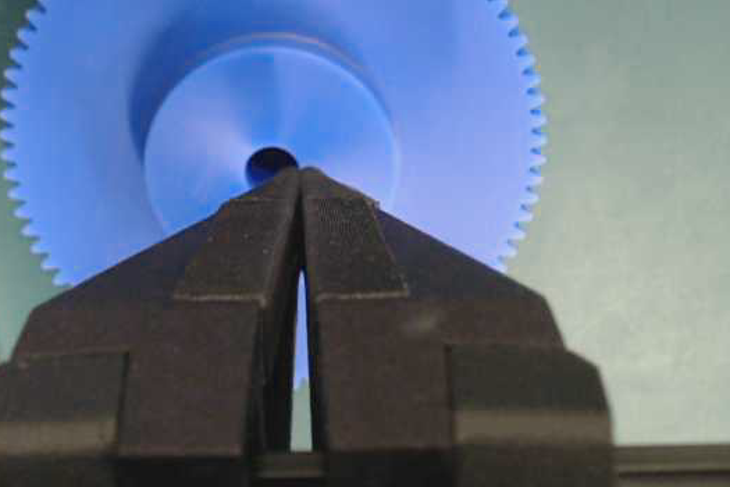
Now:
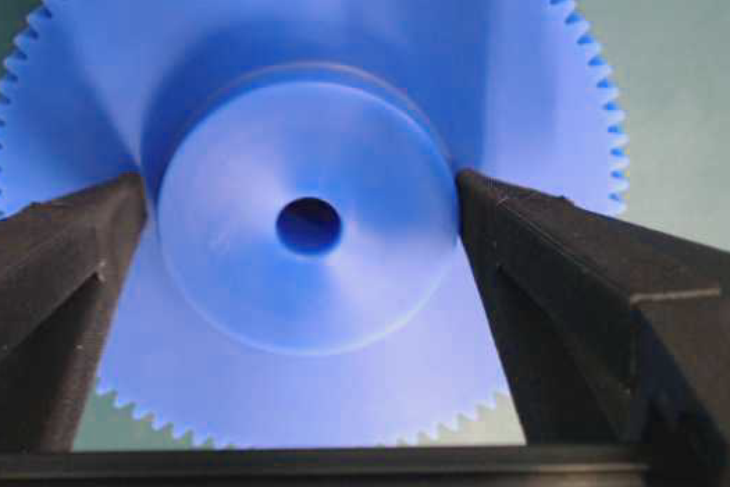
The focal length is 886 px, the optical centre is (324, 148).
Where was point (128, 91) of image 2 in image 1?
[111, 66]
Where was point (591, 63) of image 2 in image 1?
[501, 16]
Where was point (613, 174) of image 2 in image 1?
[532, 112]
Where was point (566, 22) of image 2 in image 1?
out of view
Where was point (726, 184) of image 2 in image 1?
[640, 117]
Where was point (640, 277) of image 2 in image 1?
on the gripper
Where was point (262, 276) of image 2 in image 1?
hidden
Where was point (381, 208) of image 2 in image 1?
[327, 148]
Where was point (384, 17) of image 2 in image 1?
out of view
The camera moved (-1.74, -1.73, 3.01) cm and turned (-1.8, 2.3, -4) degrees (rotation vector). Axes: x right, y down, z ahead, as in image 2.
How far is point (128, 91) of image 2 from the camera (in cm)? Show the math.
In image 1: (111, 66)
Lens distortion: small
With the camera's turn undone = (111, 66) rotated by (1.8, -2.3, 4) degrees = (79, 21)
Shift in y = 21 - 91 = -70 px
Pixels from centre = 21 - 148 = -127 px
Depth = (focal length * move down - pixels from centre * move ahead) / shift = (886 * (-1.73) - (-127) * 3.01) / (-70) = (-1532.78 - (-382.27)) / (-70) = -1150.51 / (-70) = 16.4 cm
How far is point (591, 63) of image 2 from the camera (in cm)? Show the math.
In image 1: (501, 16)
Lens distortion: small
With the camera's turn undone = (501, 16) rotated by (1.8, -2.3, 4) degrees = (475, 0)
Shift in x = 475 - 591 = -116 px
Pixels from centre = 475 - 324 = 151 px
Depth = (focal length * move right - pixels from centre * move ahead) / shift = (886 * (-1.74) - 151 * 3.01) / (-116) = (-1541.64 - 454.51) / (-116) = -1996.15 / (-116) = 17.2 cm
